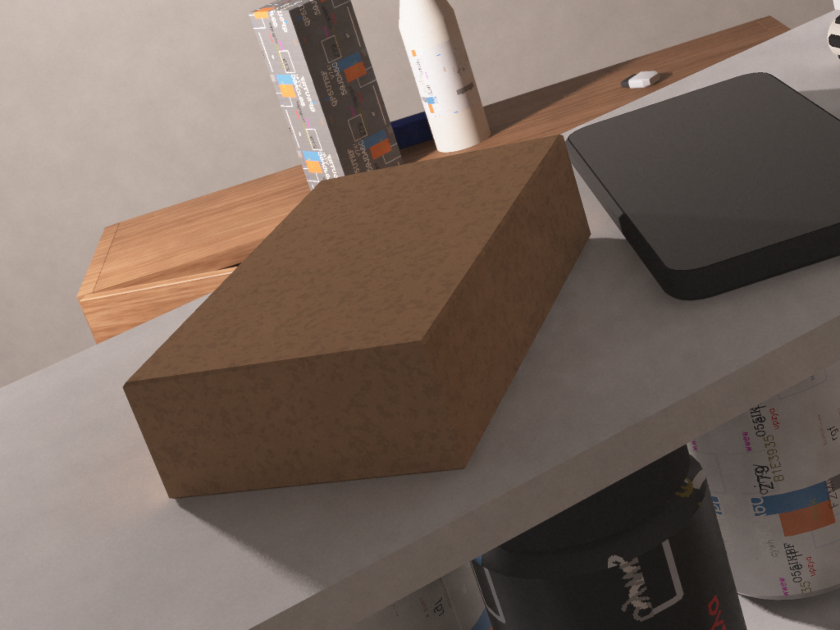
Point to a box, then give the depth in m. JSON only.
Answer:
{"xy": [367, 326], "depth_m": 0.344}

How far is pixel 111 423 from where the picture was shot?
426 mm

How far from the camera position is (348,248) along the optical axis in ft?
1.303

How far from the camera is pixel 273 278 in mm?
394

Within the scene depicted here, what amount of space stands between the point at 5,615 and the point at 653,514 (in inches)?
6.13

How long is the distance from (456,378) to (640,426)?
4.1 centimetres

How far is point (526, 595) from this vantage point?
0.386 meters

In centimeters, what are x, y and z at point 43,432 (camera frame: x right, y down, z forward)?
(-10.6, 3.3, 43.5)

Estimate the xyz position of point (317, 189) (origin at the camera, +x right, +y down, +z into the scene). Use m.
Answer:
(-0.030, -0.037, 0.455)

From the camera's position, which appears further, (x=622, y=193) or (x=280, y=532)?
(x=622, y=193)

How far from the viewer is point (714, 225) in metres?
0.401

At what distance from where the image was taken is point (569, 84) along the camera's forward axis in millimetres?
1741

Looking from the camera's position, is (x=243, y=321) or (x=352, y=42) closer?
(x=243, y=321)

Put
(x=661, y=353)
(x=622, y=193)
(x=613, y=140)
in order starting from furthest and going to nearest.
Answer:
1. (x=613, y=140)
2. (x=622, y=193)
3. (x=661, y=353)

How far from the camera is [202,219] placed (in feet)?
5.556

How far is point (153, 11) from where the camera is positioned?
107.12 inches

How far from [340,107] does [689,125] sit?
1.119 m

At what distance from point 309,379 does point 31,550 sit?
0.278 feet
